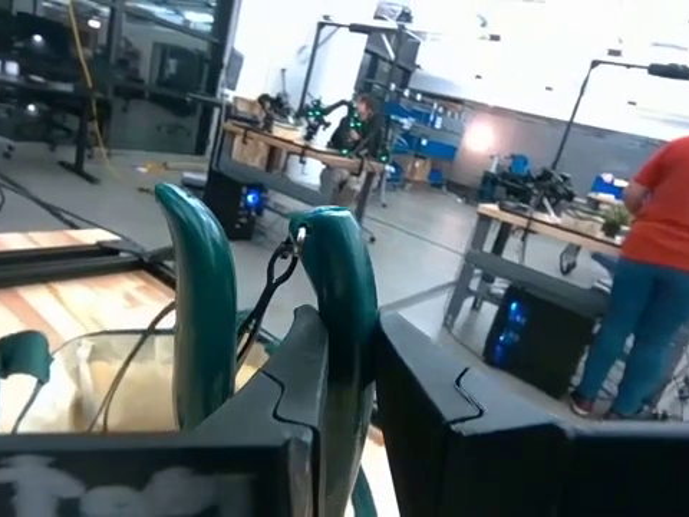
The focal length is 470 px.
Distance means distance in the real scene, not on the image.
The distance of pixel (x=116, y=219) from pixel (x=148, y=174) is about 1.58 metres.
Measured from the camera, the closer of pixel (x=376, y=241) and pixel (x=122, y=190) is pixel (x=122, y=190).
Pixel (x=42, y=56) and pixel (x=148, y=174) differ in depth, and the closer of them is pixel (x=42, y=56).
